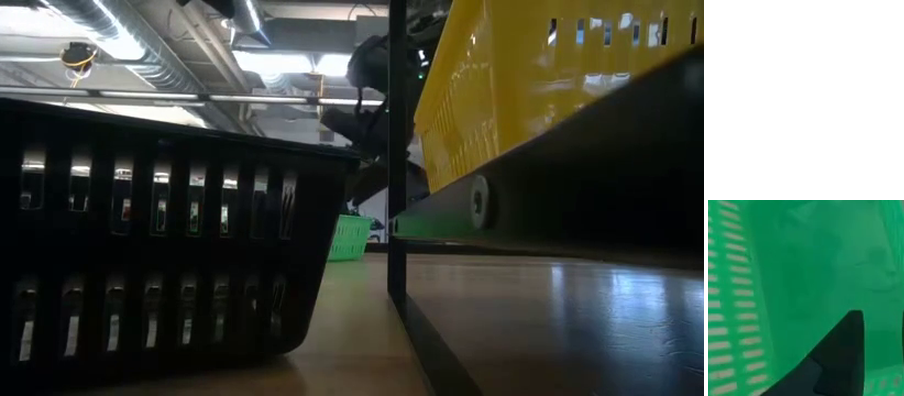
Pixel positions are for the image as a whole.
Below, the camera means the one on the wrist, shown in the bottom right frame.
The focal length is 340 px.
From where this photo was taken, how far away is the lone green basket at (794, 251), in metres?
0.200 m

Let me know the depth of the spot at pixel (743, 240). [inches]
8.2 in

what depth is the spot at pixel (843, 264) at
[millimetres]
187 mm

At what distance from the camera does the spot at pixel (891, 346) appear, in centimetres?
17.6 cm

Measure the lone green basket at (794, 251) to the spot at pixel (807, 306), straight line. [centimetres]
3.4 cm

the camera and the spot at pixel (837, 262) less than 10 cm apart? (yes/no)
No

